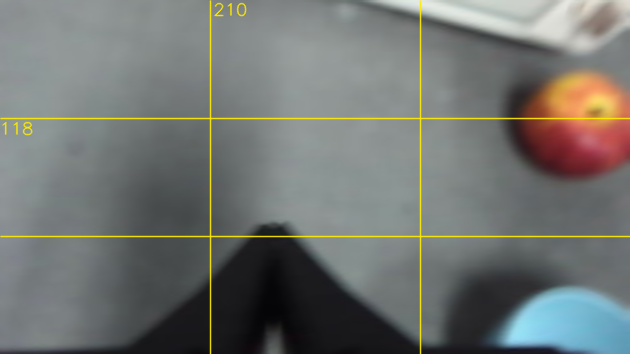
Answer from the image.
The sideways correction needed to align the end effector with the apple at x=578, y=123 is 211 millimetres right.
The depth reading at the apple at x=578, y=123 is 385 millimetres.
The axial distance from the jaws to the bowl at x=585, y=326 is 159 millimetres.
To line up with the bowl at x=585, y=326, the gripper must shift right.
